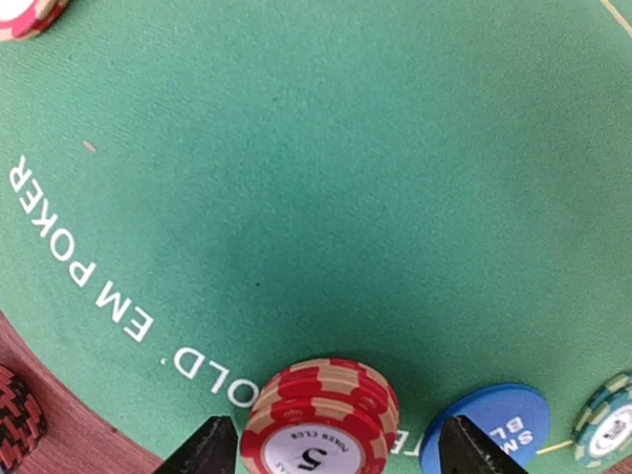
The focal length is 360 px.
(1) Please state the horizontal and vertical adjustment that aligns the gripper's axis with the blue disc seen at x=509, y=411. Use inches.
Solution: 2.2 in to the right; 0.1 in up
